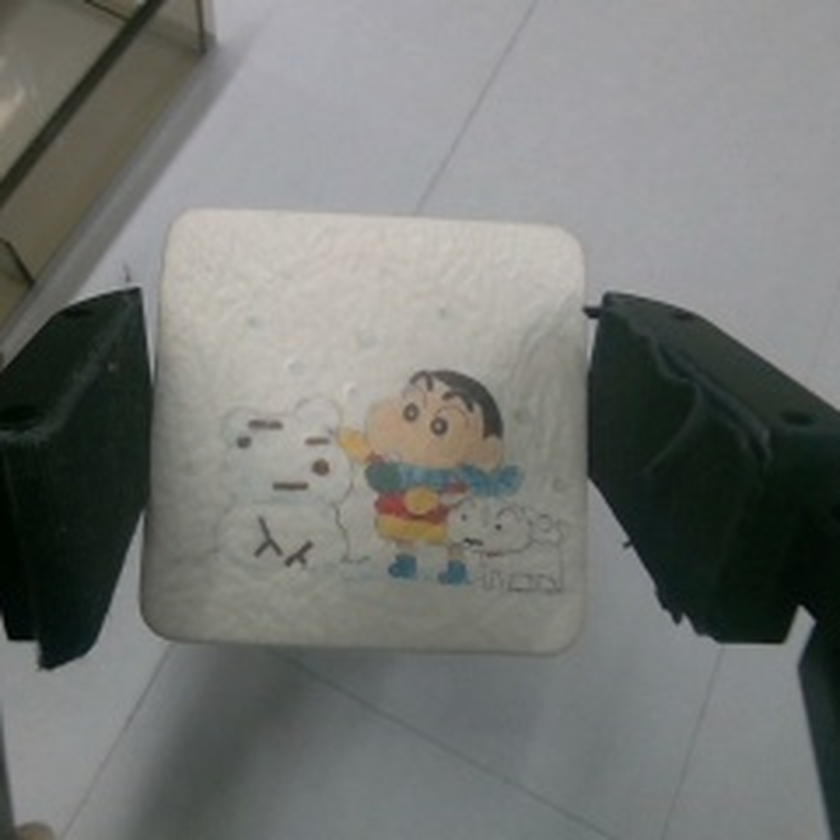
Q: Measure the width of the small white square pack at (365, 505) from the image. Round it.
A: 5cm
